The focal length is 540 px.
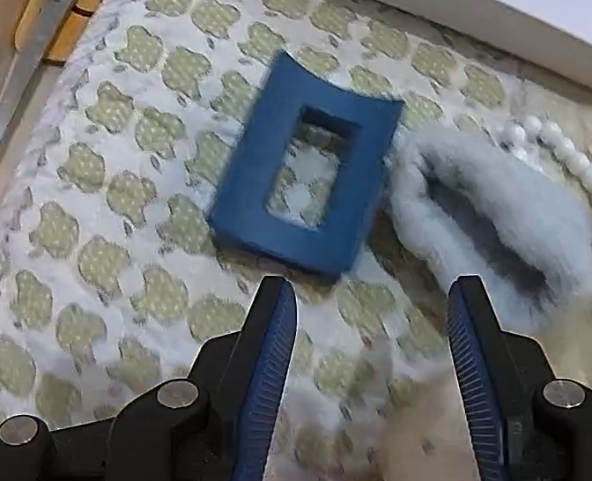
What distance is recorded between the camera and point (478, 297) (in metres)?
0.110

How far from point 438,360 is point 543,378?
0.336 ft

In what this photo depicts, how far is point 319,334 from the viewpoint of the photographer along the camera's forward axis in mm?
183

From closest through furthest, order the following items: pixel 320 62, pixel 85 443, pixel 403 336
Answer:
pixel 85 443 < pixel 403 336 < pixel 320 62

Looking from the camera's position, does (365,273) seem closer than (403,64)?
Yes

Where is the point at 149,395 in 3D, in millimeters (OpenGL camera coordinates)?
(-24, -26, -85)

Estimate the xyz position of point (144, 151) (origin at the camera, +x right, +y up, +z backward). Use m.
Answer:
(-0.056, 0.031, -0.191)

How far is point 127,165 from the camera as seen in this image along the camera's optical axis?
18.9 centimetres

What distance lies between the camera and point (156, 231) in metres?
0.186

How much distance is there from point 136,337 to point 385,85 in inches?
5.28

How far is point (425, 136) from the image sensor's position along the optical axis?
16.0 cm

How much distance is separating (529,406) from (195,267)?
12.9 centimetres

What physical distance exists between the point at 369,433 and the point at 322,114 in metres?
0.110

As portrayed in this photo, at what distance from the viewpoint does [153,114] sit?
0.639 ft

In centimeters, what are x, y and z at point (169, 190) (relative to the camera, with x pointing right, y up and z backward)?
(-4.5, 1.7, -18.9)

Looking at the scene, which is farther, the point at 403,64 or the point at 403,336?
the point at 403,64

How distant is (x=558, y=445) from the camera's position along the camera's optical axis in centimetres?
7.1

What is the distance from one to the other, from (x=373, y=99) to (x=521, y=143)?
0.071 m

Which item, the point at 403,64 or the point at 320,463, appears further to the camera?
the point at 403,64

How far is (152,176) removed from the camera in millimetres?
190

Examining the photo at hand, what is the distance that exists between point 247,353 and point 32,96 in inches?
6.13

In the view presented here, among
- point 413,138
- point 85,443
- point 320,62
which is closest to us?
point 85,443

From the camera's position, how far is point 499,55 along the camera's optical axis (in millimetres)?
217
